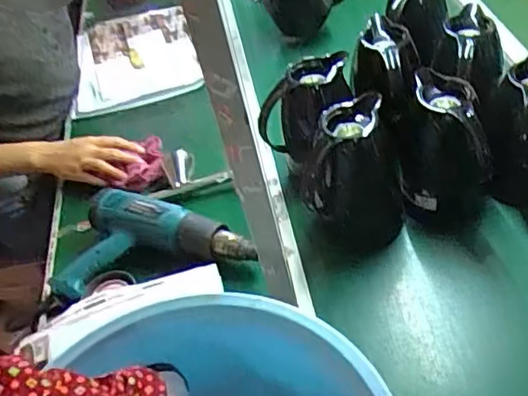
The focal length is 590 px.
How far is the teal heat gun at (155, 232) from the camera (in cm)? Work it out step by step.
Edges: (51, 291), (253, 245)
Actual span ≈ 29.8 cm
Span in pixels = √((253 − 51)² + (291 − 245)²) = 207 px
Depth = focal length × actual span / span in pixels = 590 × 29.8 / 207 = 84.9 cm
